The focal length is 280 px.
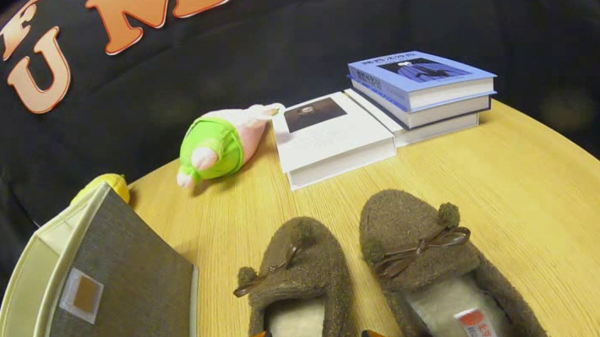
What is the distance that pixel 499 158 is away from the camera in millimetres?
310

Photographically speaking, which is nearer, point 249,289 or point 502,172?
point 249,289

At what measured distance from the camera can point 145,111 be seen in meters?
0.677

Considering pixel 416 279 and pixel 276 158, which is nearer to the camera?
pixel 416 279

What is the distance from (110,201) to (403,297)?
0.263m

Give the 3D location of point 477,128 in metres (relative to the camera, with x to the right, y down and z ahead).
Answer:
(0.283, -0.090, 0.384)

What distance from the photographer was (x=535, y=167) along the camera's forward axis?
0.887ft

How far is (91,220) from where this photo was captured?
0.179 m

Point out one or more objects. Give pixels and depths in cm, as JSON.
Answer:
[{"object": "storage box", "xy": [106, 321], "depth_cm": 13.5}, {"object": "wooden table", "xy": [528, 186], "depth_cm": 25.0}, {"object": "white book", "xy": [330, 135], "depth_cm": 42.0}]

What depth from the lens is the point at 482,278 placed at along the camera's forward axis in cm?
14.3

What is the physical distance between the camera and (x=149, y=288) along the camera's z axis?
0.688 ft

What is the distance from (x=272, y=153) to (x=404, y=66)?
302 millimetres

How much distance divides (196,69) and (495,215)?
71.6 cm

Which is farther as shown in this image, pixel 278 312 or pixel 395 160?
pixel 395 160

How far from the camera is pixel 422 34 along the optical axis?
655 mm

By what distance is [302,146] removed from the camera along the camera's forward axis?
1.373ft

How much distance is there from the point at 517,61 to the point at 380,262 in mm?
904

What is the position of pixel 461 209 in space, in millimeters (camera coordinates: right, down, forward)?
(174, 44, 259)
